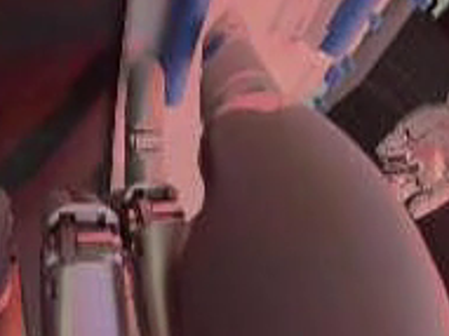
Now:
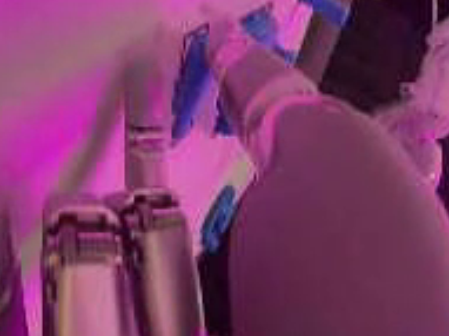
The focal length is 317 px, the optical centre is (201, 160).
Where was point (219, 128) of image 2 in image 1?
[323, 42]
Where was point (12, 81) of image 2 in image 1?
out of view
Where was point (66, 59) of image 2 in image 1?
out of view
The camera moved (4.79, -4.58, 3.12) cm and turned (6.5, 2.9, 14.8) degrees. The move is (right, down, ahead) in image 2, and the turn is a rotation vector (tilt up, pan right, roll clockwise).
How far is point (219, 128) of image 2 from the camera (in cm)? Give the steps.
Match in image 1: (323, 42)
Lens distortion: too large to triangulate
Depth ≈ 19.1 cm
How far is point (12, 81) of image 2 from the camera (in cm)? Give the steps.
Match in image 1: out of view, so can't triangulate
Depth ≈ 8.5 cm
